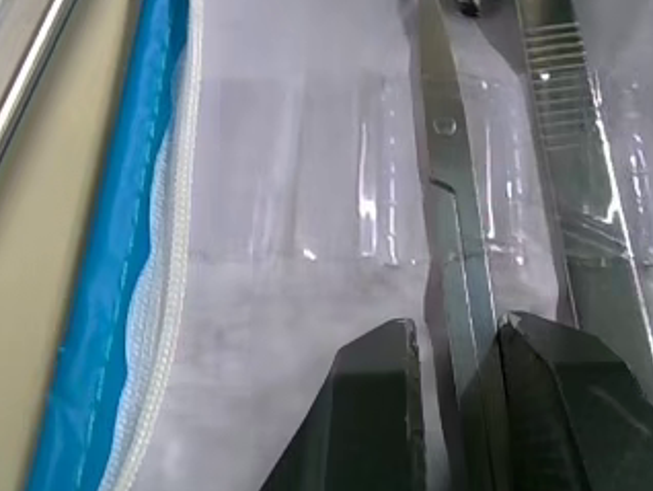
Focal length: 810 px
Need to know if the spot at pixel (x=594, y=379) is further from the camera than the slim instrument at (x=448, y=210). No
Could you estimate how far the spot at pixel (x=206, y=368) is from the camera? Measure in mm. 101
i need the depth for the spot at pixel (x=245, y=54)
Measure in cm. 12.6
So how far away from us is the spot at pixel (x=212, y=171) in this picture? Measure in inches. 4.5
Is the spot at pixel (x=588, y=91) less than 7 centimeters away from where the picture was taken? No
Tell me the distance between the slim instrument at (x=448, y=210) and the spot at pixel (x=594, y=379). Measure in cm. 3.9
